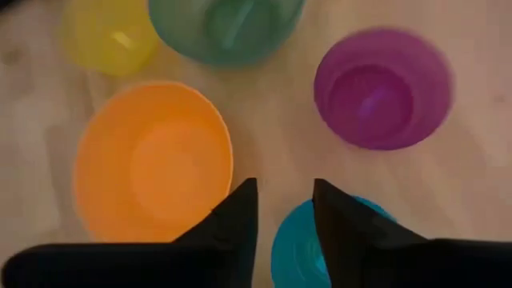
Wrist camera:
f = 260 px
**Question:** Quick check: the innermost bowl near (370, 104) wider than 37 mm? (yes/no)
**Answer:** yes

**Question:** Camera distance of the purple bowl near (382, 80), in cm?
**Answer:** About 28.4 cm from the camera.

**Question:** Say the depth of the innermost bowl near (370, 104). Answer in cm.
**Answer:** I'd say 28.2 cm.

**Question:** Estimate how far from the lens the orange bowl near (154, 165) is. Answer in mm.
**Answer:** I'd say 322 mm.

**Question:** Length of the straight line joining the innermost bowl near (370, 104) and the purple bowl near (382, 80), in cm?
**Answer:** About 3.0 cm apart.

